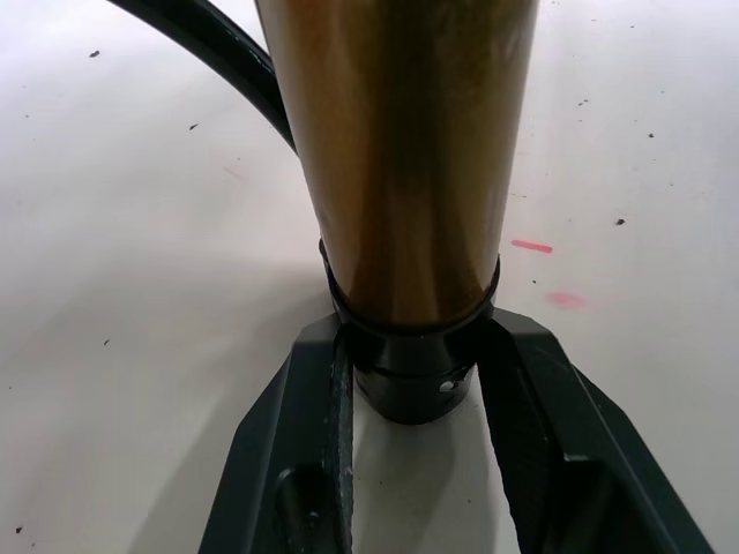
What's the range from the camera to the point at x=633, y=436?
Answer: It's about 62 mm away.
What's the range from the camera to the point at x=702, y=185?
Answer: It's about 137 mm away.
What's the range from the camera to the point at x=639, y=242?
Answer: It's about 124 mm away.
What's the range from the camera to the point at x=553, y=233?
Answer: It's about 128 mm away.
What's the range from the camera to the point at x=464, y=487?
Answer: It's about 89 mm away.
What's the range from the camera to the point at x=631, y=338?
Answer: It's about 105 mm away.
